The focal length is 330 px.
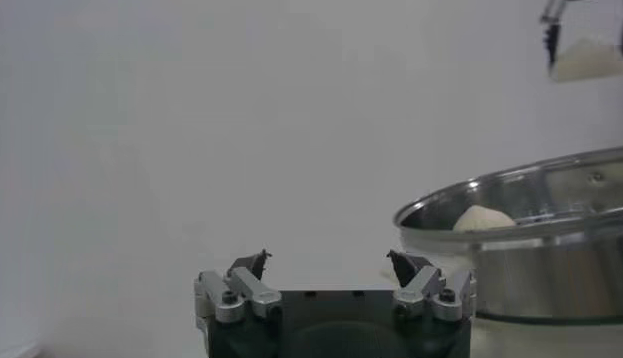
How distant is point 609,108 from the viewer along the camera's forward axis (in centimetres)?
73.0

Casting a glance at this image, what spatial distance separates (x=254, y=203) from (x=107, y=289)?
0.31 m

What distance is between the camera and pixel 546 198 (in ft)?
1.38

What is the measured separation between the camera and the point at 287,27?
0.63 metres

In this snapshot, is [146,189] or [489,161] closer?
[146,189]

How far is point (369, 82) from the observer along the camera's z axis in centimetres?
65.9

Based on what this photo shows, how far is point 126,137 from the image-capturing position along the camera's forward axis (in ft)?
1.93

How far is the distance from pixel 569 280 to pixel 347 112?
49.0 cm

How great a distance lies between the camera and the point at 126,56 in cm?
58.8

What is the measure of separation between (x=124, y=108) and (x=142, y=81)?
2.28 inches

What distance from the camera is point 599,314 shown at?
0.695ft

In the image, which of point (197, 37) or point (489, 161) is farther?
point (489, 161)

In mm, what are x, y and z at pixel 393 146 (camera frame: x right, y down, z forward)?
(165, -65, 667)

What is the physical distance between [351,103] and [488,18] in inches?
13.36

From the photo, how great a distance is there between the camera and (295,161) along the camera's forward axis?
635mm

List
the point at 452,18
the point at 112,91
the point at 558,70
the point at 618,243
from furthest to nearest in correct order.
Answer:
the point at 452,18, the point at 112,91, the point at 558,70, the point at 618,243

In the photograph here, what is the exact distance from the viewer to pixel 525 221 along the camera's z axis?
426mm

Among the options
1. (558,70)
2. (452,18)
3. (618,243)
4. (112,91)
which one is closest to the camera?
(618,243)

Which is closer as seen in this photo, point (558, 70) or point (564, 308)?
point (564, 308)

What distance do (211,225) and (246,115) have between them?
21.5 cm

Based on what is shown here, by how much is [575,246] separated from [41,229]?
742 millimetres

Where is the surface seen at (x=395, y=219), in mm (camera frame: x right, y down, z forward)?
(94, 46, 370)

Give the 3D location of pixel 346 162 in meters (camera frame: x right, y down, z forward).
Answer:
(0.069, -0.032, 0.651)
